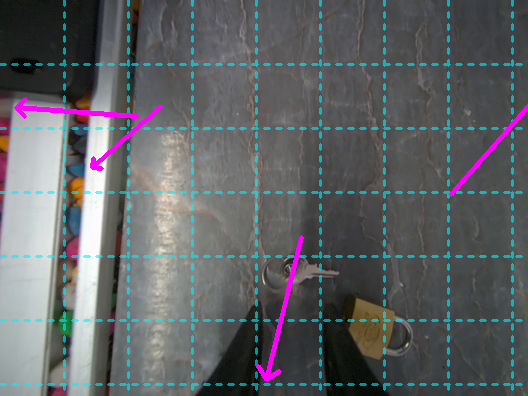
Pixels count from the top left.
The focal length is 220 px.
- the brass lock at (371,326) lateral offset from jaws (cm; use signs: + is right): +4.2
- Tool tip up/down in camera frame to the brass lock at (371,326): down
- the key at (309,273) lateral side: right
